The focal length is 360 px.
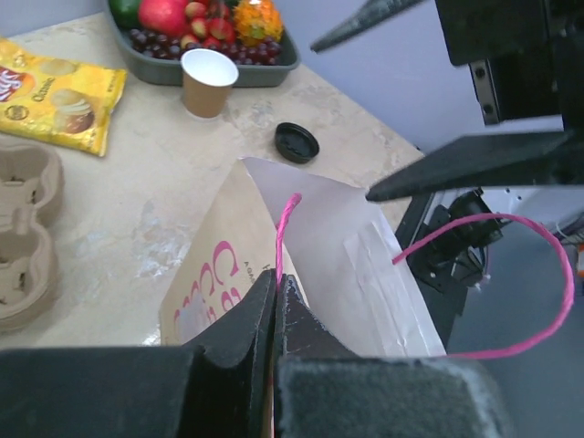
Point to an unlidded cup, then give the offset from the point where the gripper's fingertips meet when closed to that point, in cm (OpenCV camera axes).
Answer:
[208, 80], offset (-13.1, -24.4, 40.4)

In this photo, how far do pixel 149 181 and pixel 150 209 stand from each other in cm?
4.9

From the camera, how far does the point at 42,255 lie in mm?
348

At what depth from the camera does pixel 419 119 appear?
84.1 cm

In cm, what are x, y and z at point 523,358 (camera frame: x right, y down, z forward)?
(38.4, 23.2, 59.9)

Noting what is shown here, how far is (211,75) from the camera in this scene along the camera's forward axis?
0.563 m

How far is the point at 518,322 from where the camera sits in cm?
64.4

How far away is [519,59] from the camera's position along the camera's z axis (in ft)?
0.565

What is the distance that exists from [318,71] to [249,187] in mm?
765

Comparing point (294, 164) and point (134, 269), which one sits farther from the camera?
point (294, 164)

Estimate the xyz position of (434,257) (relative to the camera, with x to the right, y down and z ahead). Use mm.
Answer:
(244, 64, 632)

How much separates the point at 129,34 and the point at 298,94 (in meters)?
0.339

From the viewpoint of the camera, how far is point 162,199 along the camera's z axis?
1.690ft

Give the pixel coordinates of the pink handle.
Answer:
(280, 239)

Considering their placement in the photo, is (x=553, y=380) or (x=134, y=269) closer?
(x=134, y=269)

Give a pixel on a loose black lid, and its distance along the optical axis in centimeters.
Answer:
(297,141), 68.1 centimeters

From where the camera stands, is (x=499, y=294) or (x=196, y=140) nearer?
(x=196, y=140)

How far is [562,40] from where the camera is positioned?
0.463 ft

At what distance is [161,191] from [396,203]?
43.4 centimetres

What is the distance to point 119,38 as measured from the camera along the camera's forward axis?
0.566 meters
